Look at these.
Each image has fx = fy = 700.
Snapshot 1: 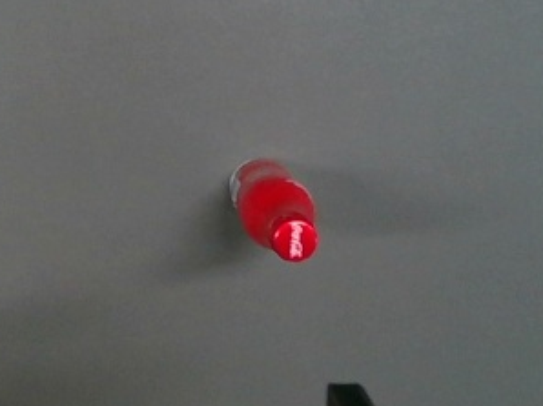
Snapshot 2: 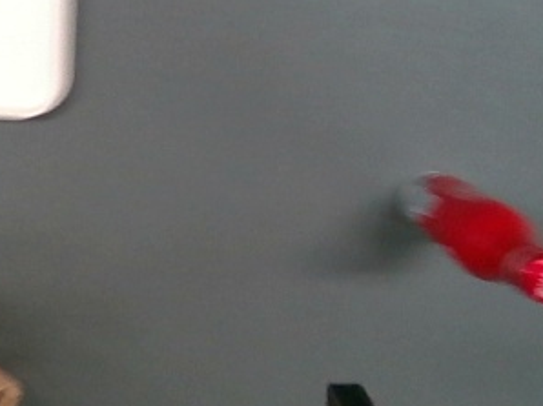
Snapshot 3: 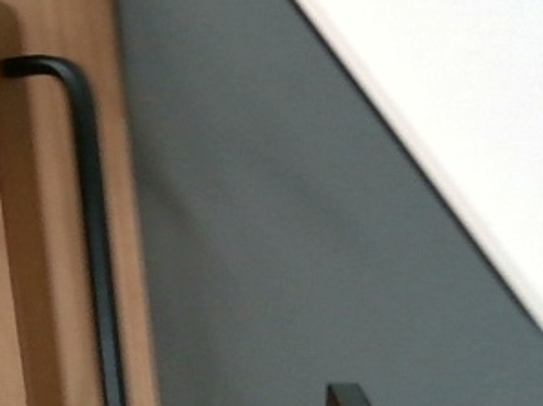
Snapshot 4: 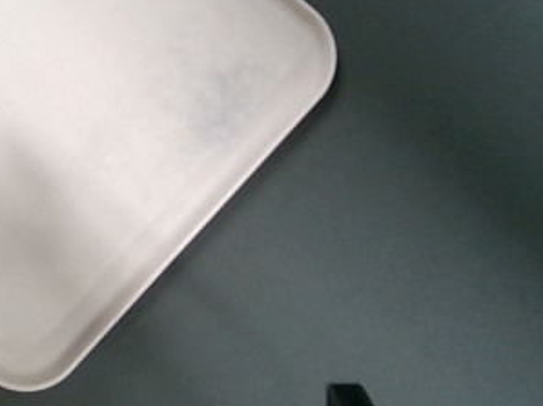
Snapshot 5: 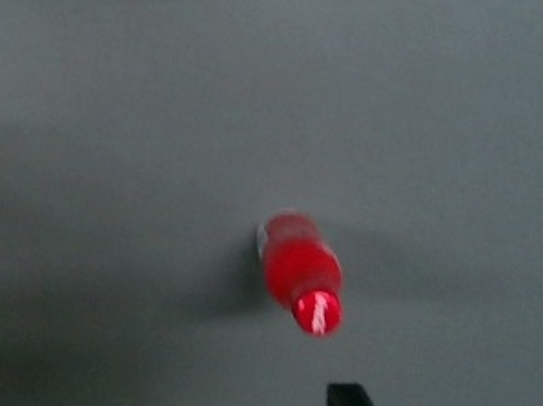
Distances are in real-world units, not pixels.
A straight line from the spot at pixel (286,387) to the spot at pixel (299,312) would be 22.7 centimetres long.
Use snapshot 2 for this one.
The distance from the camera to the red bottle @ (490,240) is 46.3 centimetres.
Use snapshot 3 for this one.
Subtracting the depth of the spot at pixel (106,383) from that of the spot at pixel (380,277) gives 10.1 centimetres.
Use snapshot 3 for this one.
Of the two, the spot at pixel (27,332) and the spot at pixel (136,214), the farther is the spot at pixel (136,214).
